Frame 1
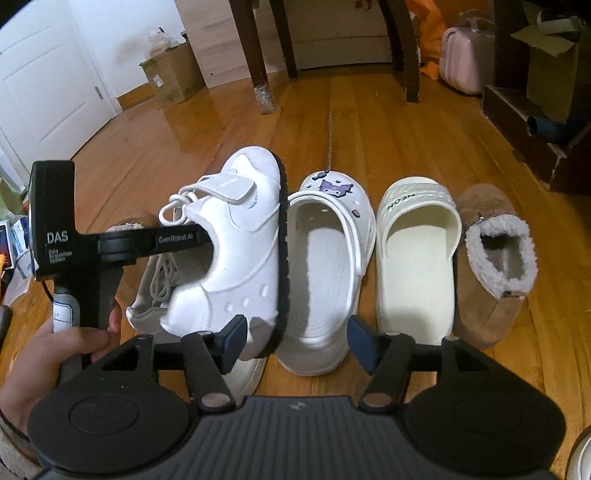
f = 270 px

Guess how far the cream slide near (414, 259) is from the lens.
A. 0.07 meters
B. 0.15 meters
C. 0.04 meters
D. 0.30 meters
D
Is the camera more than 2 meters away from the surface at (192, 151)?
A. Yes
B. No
B
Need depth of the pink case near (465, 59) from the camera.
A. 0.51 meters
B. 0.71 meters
A
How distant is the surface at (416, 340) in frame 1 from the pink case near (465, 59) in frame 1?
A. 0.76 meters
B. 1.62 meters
A
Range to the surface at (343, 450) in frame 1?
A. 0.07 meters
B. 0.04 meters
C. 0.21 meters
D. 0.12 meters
B
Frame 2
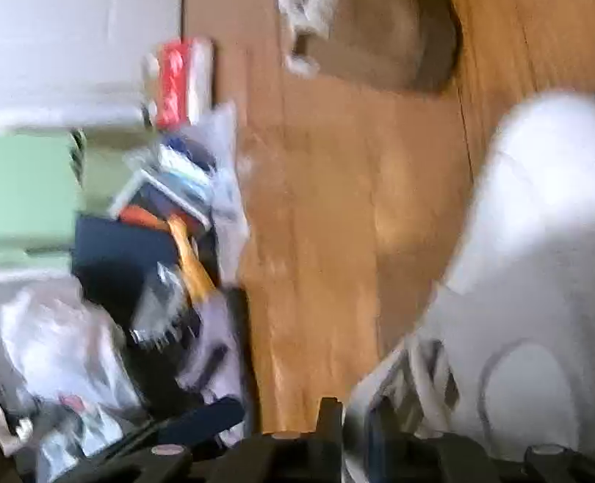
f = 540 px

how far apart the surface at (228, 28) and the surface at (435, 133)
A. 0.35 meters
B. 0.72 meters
B
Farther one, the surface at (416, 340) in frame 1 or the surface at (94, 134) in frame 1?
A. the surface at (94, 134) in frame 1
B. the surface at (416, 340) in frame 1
A
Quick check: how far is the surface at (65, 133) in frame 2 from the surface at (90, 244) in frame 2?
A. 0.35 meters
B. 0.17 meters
A
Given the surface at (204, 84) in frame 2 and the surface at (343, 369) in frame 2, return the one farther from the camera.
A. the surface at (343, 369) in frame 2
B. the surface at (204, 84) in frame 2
B
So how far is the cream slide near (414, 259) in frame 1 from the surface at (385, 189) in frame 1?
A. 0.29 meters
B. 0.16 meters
B
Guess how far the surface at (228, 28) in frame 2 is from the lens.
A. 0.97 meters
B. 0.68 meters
A
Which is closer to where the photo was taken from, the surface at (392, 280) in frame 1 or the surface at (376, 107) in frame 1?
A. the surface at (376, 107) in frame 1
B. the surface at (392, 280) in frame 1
B
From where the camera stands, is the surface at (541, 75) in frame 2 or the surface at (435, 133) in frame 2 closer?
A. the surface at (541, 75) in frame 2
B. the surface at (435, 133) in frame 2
A
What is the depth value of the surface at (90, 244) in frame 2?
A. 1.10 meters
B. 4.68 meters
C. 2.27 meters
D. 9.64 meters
A
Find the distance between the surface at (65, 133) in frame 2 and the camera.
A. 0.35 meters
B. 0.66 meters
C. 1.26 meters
C
